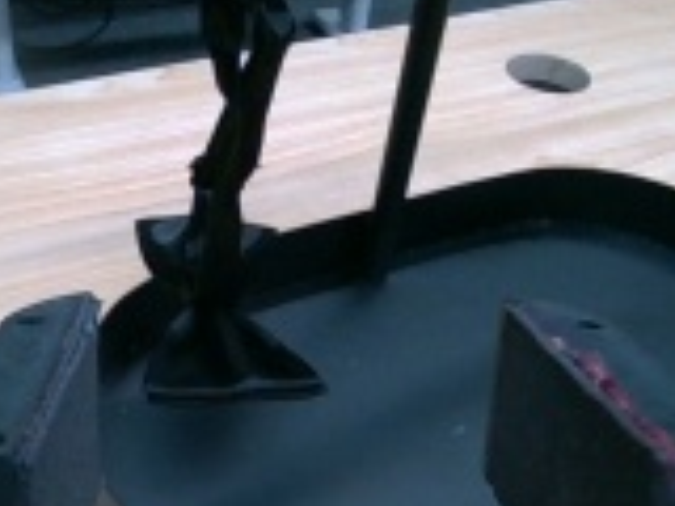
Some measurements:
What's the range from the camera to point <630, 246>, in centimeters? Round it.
44 centimetres
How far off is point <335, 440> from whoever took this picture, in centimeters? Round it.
32 centimetres
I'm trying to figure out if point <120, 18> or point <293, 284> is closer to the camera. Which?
Point <293, 284>
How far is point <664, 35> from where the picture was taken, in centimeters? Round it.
63 centimetres
